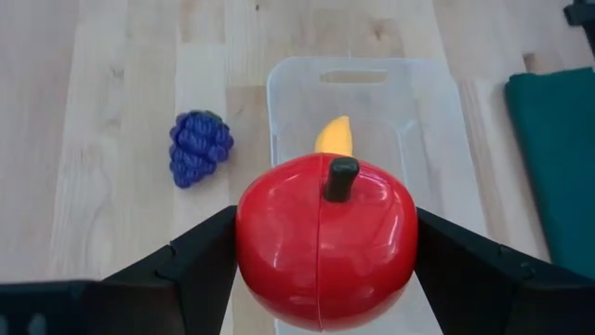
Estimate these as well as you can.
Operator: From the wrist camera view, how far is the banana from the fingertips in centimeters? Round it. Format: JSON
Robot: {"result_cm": 14}
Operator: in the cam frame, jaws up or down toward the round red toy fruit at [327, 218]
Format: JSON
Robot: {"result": "up"}
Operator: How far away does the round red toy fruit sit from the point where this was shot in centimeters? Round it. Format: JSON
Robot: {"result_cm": 8}
